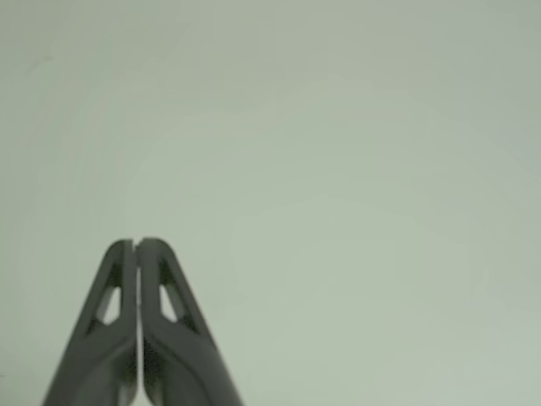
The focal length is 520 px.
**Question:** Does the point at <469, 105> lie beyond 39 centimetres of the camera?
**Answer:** Yep.

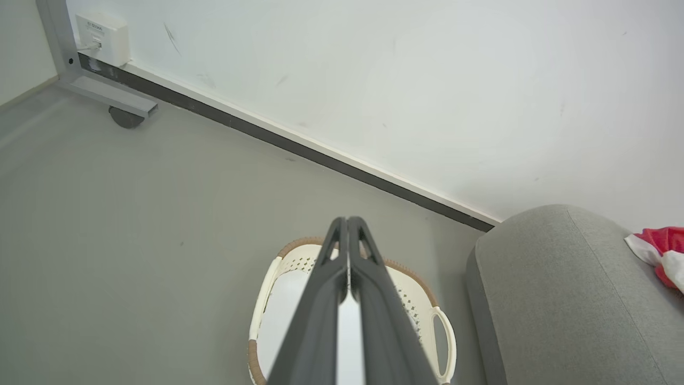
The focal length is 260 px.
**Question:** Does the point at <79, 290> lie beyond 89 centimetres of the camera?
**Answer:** Nope.

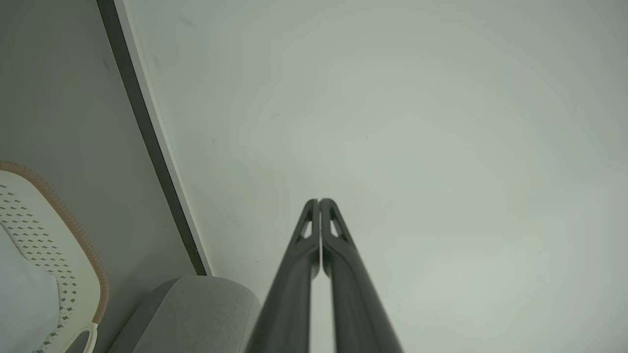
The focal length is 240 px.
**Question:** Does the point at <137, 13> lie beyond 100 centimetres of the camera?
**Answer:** Nope.

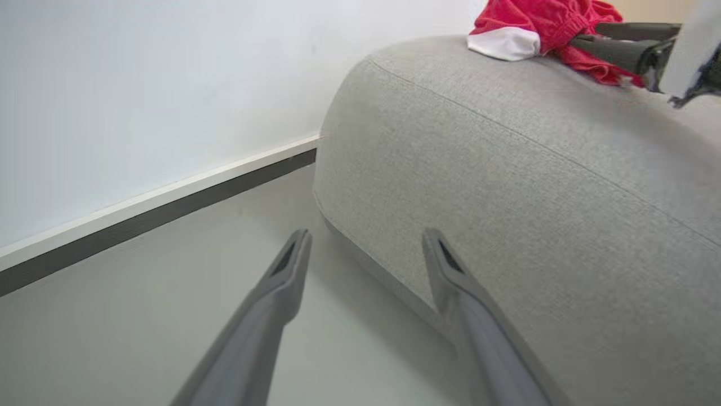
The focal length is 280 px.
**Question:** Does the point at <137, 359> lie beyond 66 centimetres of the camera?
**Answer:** Nope.

